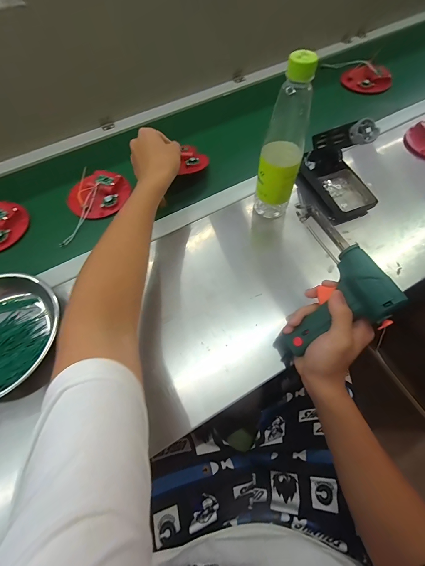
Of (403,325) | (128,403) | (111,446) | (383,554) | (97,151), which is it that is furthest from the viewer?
(403,325)

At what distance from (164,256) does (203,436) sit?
0.35m

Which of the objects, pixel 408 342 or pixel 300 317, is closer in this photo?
pixel 300 317

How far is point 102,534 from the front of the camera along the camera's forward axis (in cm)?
13.0

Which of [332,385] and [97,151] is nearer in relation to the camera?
[332,385]

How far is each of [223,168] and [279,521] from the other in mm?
613

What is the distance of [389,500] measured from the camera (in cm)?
30.0

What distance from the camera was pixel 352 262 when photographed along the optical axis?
30.9 centimetres

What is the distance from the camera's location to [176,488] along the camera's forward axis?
40.5 cm

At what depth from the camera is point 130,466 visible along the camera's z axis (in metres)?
0.17

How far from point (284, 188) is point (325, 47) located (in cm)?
79.1

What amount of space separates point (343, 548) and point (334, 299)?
1.126 ft

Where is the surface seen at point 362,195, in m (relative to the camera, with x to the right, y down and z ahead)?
(0.281, -0.164, 0.483)

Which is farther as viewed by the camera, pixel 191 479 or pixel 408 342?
pixel 408 342

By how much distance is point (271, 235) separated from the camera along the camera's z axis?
56.3 centimetres

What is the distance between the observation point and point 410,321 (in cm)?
84.5

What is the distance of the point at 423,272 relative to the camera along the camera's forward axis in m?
0.42

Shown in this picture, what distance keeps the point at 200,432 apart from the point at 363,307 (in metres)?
0.37

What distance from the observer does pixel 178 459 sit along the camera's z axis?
43.1 cm

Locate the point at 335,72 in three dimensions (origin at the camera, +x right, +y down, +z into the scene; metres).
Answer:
(0.361, -0.618, 0.761)

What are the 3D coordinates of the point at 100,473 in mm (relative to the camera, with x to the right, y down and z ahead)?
(-65, 111, 151)

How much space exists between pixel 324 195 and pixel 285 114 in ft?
0.62

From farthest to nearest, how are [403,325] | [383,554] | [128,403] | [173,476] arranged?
[403,325], [173,476], [383,554], [128,403]
